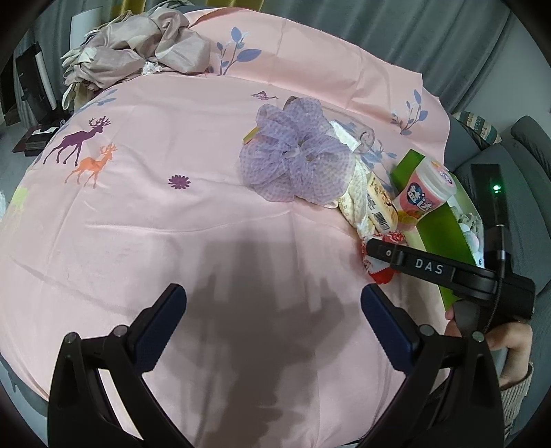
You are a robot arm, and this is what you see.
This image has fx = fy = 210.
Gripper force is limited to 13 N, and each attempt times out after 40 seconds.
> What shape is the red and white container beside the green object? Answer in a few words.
Cylindrical
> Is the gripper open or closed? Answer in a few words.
Open
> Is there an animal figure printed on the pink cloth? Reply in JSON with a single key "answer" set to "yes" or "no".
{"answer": "yes"}
> From where this photo was taken, how far away is pixel x=110, y=169 (inches)? Answer in a sentence.
That's 7.2in.
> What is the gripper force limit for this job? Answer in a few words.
13 N
